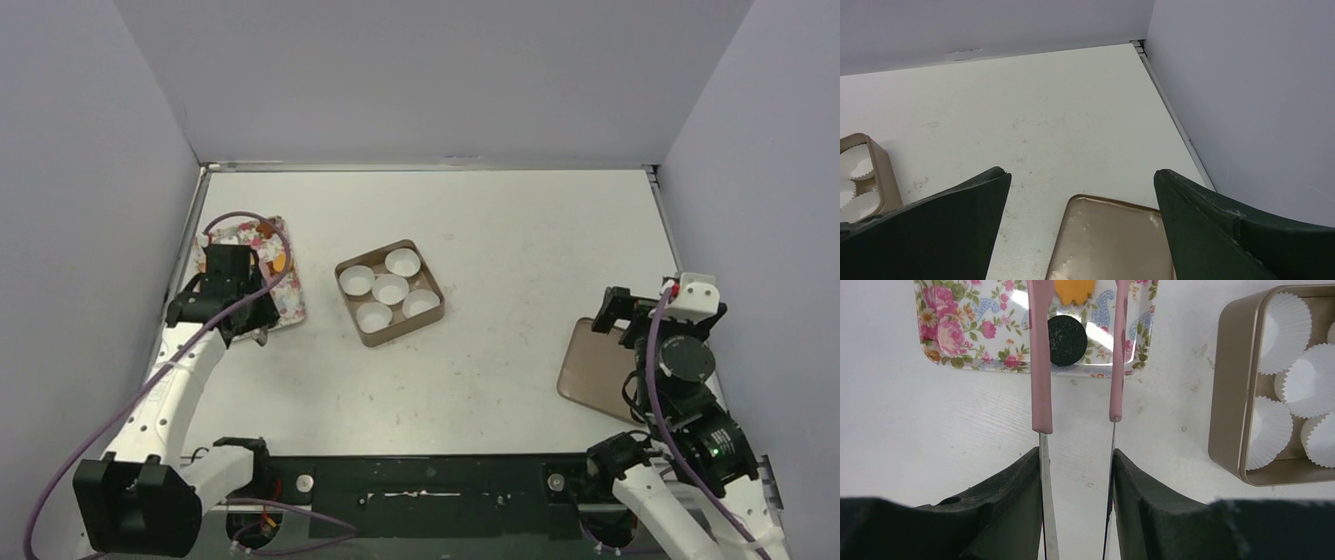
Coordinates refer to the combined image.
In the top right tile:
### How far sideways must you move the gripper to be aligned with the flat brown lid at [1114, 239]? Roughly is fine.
Probably 5 centimeters to the right.

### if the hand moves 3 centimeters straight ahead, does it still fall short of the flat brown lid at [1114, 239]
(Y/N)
Y.

